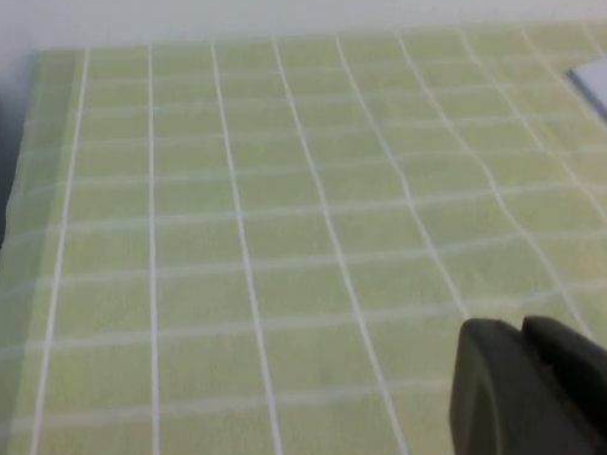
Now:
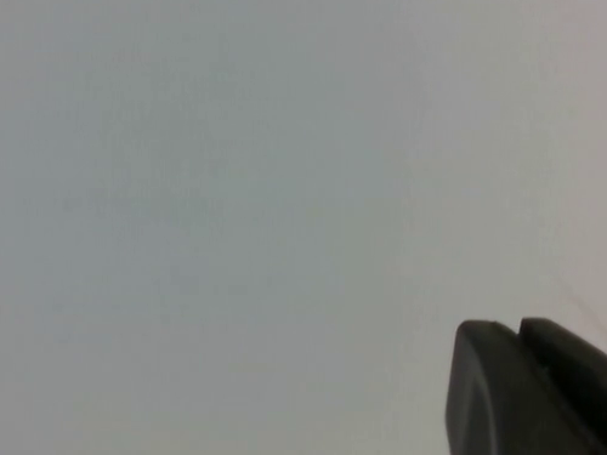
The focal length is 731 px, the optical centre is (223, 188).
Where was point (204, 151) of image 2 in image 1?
out of view
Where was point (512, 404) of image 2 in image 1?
on the gripper
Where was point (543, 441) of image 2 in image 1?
on the gripper
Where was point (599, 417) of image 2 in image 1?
on the gripper
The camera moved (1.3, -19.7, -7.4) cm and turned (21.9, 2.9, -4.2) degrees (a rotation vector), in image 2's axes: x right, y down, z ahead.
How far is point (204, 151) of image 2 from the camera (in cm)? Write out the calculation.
Match in image 1: out of view, so can't triangulate
Depth by eye ~ 48.7 cm
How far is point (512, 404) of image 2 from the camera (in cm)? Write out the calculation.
Match in image 1: it moves with the camera, so can't triangulate
Depth by eye ~ 8.5 cm
